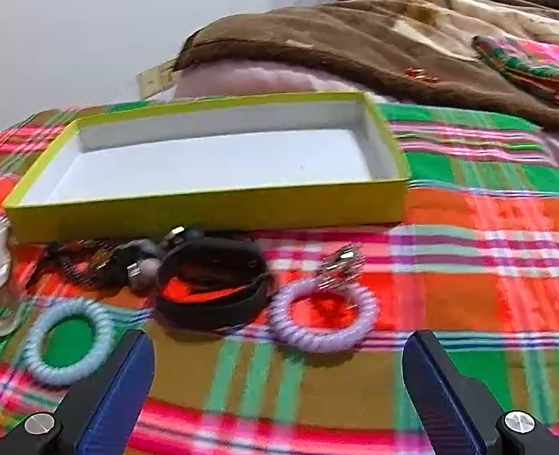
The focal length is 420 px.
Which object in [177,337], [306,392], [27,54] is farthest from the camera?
[27,54]

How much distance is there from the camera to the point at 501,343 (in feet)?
0.609

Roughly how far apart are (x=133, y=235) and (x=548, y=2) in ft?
7.433

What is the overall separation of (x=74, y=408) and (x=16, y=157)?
406 millimetres

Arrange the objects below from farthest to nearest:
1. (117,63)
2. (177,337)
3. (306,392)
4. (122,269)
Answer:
1. (117,63)
2. (122,269)
3. (177,337)
4. (306,392)

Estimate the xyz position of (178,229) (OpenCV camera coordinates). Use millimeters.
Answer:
(-61, 1, 251)

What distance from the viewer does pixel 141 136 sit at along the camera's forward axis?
14.94 inches

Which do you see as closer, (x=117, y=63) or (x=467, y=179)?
(x=467, y=179)

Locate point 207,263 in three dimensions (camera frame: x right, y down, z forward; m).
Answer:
(-0.041, 0.021, 0.239)

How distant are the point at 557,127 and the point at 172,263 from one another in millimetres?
498

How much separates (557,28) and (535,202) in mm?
1135

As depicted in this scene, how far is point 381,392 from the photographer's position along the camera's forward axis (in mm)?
176

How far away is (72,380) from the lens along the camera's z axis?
182mm

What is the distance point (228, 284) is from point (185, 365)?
56 mm

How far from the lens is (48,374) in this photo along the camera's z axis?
18.2 centimetres

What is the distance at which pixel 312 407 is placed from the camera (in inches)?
6.80

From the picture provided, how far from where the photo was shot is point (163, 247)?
0.251 metres

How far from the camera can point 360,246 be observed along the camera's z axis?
0.252 m

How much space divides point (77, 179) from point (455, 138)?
0.338 m

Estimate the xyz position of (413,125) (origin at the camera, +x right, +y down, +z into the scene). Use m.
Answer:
(0.125, -0.095, 0.375)

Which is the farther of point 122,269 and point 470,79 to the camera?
point 470,79

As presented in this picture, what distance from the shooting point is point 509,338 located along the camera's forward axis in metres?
0.187

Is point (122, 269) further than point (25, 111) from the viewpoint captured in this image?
No
